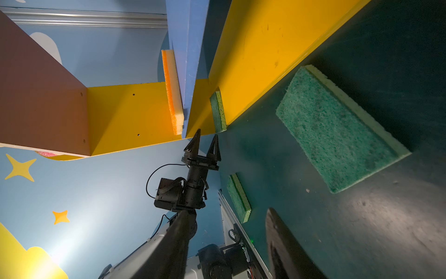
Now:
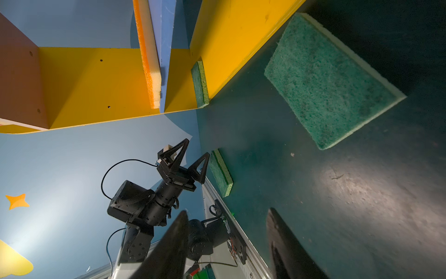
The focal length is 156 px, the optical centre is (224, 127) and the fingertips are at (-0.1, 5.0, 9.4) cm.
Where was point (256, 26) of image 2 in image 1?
[267, 70]
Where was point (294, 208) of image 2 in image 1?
[313, 245]
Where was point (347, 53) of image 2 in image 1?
[350, 108]
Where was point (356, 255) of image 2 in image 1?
out of view
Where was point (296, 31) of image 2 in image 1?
[302, 82]
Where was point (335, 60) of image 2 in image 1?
[338, 113]
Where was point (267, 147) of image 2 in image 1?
[283, 180]
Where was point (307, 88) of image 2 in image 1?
[315, 133]
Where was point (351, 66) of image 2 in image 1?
[353, 121]
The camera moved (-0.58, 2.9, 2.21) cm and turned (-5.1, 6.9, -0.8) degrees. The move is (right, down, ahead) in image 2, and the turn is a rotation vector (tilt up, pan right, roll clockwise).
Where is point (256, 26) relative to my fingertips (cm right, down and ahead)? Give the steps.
Match in image 1: (267, 70)
Lens distortion: small, but non-square pixels can throw off triangulation
Depth by eye ≈ 22.4 cm
Right of the camera ≈ 4.5 cm
Down from the camera ≈ -13.4 cm
From the fingertips = (right, down, depth) - fingertips = (4.5, -13.4, 22.4) - (-0.1, 5.0, 9.4) = (4.6, -18.4, 13.0) cm
Between the fingers? no
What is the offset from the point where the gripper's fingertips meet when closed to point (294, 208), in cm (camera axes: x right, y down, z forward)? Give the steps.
Match in image 1: (313, 245)
Lens distortion: small, but non-square pixels can throw off triangulation
Depth by eye ≈ 23.0 cm
Right of the camera ≈ 10.3 cm
Down from the camera ≈ 11.1 cm
From the fingertips = (right, down, depth) - fingertips = (10.3, 11.1, 23.0) - (-0.1, 5.0, 9.4) = (10.4, 6.1, 13.6) cm
Between the fingers? no
